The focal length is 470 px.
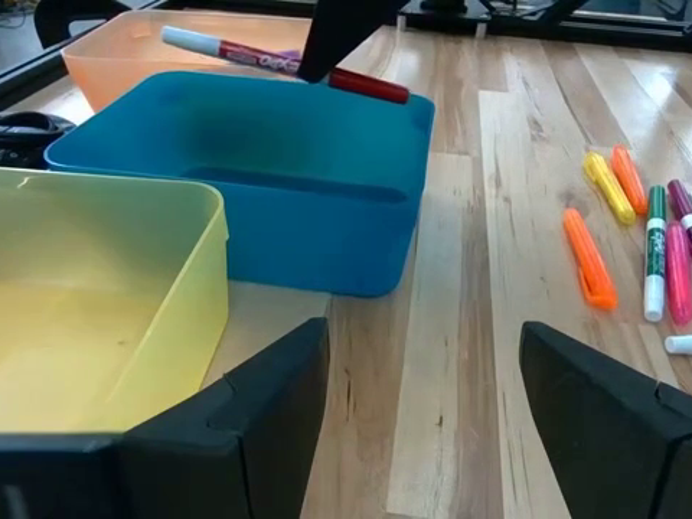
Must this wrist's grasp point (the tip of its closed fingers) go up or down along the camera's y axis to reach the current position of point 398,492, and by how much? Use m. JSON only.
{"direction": "down", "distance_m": 0.071}

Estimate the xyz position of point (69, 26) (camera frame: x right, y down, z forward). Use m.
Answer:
(-0.318, -0.270, 0.572)

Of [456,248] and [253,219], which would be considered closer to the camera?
[253,219]

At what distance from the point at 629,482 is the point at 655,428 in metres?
0.011

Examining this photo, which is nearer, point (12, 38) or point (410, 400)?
point (410, 400)

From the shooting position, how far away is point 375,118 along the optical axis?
1.017 ft

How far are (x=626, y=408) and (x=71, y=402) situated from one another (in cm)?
22.3

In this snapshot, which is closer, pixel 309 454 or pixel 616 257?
pixel 309 454

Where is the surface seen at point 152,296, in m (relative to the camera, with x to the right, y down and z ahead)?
(-0.104, 0.020, 0.263)

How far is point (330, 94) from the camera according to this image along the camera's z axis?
0.307m

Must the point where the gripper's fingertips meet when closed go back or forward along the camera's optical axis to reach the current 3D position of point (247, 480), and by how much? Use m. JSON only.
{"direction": "back", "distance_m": 0.048}

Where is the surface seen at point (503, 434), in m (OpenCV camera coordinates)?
(0.069, 0.076, 0.195)

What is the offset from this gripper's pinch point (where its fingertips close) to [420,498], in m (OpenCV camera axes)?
(0.008, 0.073, 0.070)

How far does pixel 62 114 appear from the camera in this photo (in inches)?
16.34

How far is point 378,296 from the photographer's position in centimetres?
25.8

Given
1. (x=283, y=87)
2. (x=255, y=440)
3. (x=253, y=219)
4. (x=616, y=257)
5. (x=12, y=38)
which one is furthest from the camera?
(x=12, y=38)

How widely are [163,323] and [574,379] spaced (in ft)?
0.444

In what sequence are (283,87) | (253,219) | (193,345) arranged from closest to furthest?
(193,345) < (253,219) < (283,87)

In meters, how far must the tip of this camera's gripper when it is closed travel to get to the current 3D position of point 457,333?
0.138

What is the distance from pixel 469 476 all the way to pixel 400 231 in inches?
4.38

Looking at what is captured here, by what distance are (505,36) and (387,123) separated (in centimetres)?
43.9

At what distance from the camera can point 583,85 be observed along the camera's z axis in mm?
499

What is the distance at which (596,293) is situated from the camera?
248 millimetres

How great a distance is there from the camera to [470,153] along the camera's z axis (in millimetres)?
381

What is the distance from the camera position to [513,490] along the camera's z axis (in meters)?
0.177

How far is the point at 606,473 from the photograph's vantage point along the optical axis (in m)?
0.070

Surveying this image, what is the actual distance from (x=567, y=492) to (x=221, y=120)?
0.317 m
